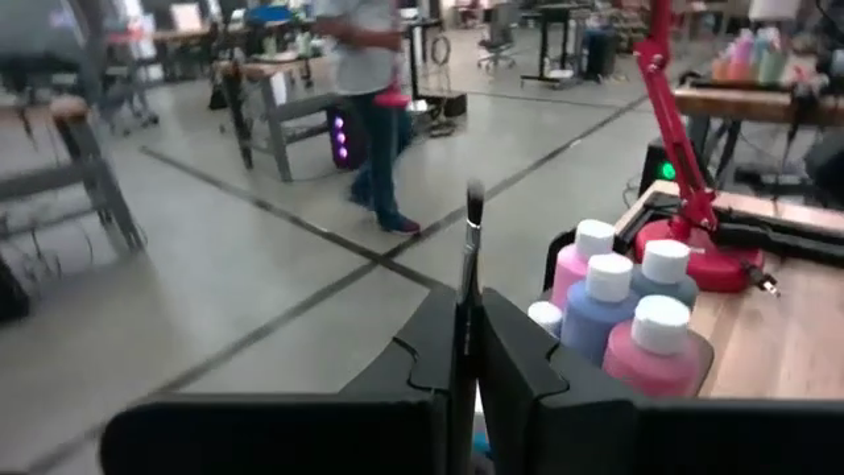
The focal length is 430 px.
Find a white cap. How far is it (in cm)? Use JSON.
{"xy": [661, 321], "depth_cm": 23.5}
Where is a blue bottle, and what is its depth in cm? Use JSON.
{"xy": [602, 301], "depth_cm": 28.7}
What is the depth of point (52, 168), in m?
2.177
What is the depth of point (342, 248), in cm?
242.2
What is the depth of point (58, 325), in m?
1.935
